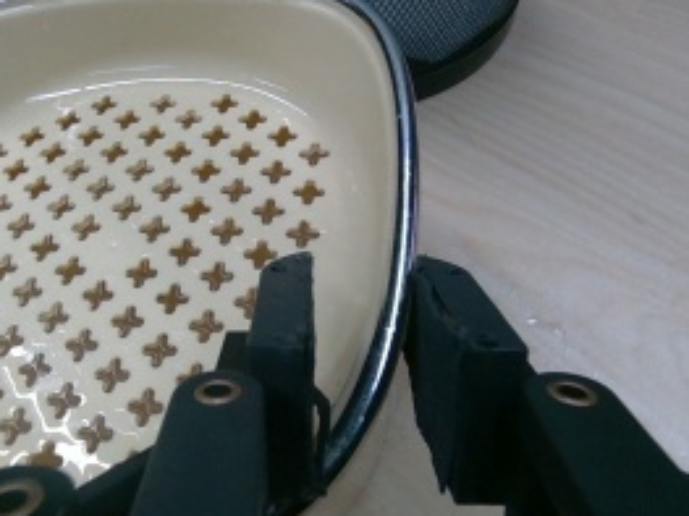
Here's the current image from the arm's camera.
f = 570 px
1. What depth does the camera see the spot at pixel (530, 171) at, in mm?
Approx. 270 mm.
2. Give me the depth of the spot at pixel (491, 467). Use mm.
Approx. 78 mm.
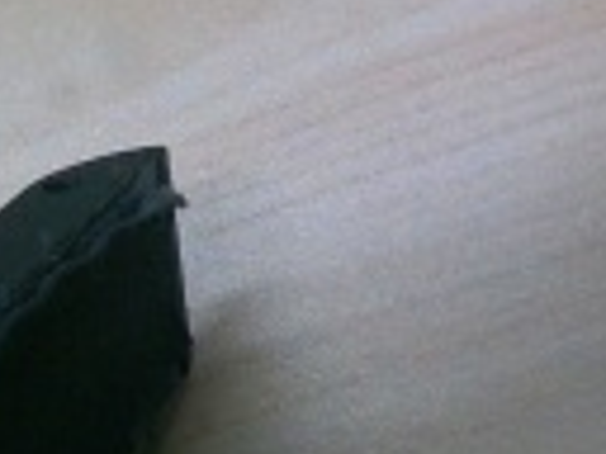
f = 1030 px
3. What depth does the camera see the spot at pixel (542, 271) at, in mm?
Approx. 107 mm.
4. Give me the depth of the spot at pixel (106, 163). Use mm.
Approx. 90 mm.
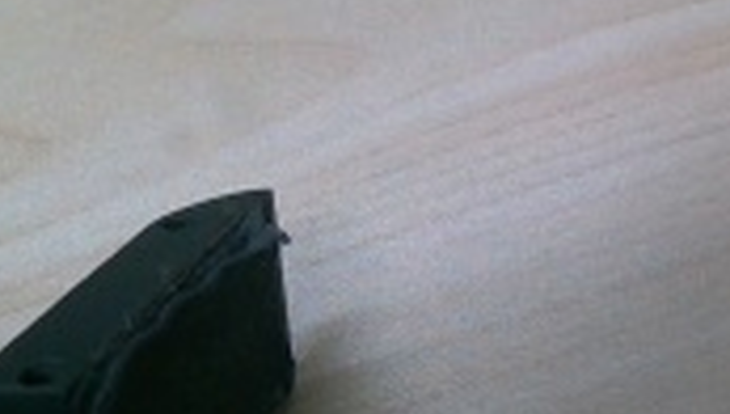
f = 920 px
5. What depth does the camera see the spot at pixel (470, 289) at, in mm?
Approx. 110 mm.
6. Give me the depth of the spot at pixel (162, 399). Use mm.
Approx. 72 mm.
